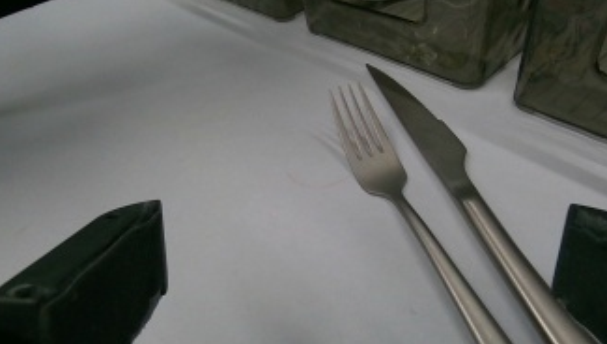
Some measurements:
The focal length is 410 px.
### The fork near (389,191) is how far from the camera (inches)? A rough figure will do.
7 inches

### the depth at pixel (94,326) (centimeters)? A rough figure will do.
6 centimeters

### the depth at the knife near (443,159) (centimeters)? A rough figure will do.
19 centimeters

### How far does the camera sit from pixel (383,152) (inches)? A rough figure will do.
8 inches

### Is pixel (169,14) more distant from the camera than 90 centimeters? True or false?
False

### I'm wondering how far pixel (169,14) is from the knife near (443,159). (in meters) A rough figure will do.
0.33 meters

